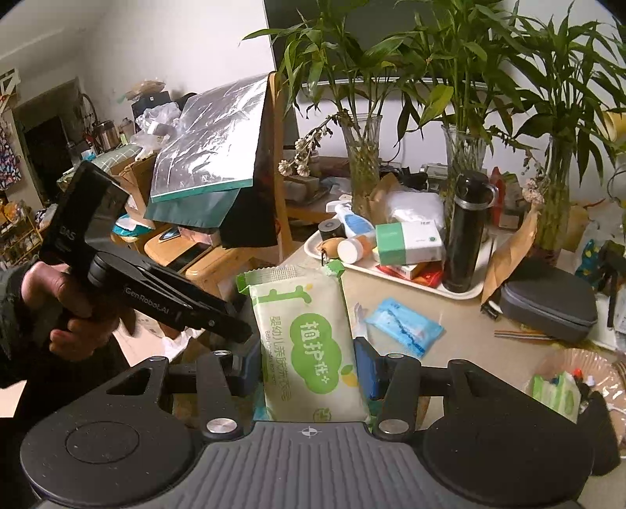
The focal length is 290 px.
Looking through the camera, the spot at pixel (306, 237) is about 48.0 inches away.
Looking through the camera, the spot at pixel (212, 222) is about 30.6 inches away.
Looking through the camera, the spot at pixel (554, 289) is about 15.4 inches away.
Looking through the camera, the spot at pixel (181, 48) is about 52.8 inches away.
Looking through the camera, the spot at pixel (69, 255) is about 6.5 inches away.
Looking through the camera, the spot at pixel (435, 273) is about 22.7 inches away.
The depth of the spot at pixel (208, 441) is 2.0 inches.
